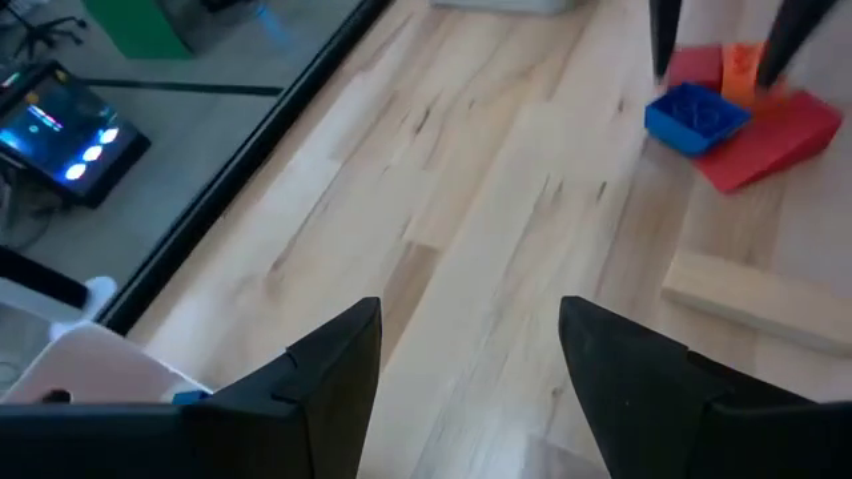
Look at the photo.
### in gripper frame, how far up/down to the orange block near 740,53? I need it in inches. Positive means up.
3.0

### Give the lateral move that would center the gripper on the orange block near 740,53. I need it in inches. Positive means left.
-7.3

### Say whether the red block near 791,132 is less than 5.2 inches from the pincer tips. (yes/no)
no

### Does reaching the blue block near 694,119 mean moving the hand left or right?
right

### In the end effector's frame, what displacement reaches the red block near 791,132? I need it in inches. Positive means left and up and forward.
(-7.4, 1.3, 5.7)

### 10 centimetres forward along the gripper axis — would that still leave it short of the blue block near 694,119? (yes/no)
yes

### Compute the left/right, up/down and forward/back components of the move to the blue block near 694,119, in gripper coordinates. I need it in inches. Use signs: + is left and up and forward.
(-5.8, 1.5, 6.7)

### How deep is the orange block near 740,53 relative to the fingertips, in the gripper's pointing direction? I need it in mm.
197

